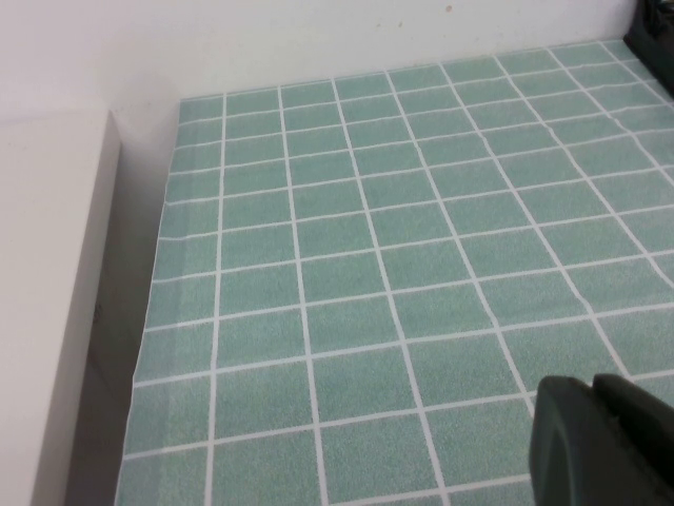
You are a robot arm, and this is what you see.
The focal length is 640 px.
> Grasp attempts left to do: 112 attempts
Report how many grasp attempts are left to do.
There are 112 grasp attempts left to do.
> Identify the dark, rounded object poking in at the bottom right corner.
It looks like the fingers of the gripper that the camera is mounted on.
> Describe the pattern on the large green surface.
It has a grid of thin white lines crossing to form checks.
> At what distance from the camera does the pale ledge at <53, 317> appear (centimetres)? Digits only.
36.5
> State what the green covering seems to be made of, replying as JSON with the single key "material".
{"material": "fabric"}
